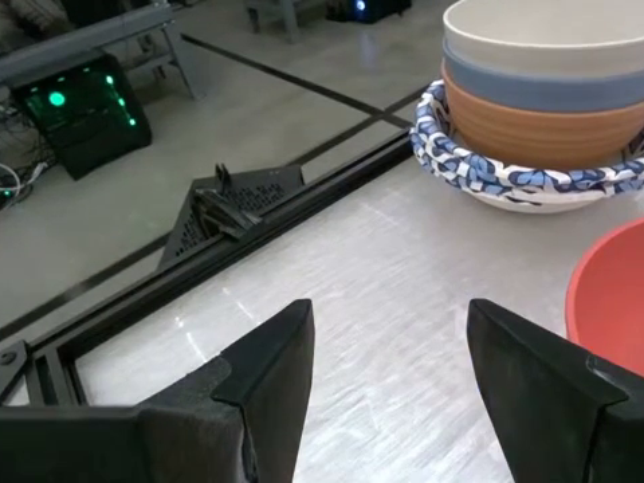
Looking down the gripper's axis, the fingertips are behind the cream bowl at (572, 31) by 26.7 cm.
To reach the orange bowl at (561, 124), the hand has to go right.
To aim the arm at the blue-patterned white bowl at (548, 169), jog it 11.7 cm to the right and 0.4 cm up.
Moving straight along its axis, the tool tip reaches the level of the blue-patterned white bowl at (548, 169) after 18.3 cm.
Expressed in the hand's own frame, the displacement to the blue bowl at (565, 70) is 10.9 cm to the right, 6.3 cm up and 16.3 cm forward.
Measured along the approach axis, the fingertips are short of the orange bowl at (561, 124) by 16.9 cm.
